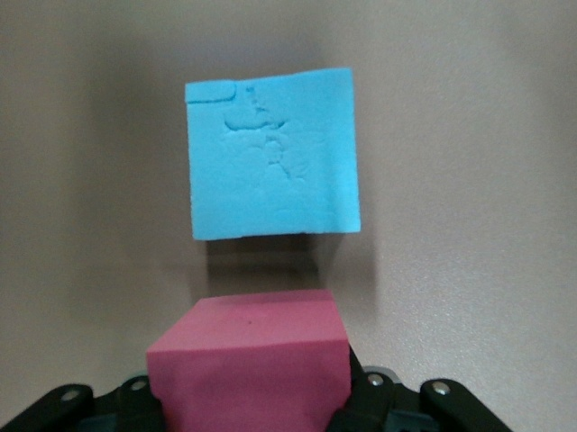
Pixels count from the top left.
- in the photo, does the pink block at (253, 362) have to go down or up to get to the teal-blue block at (271, 139)?
1: down 2: up
- 2: up
- At a 8.2 centimetres opening, is the teal-blue block at (271, 139) too wide for the gripper fingers?
1: No 2: Yes
- 1: No
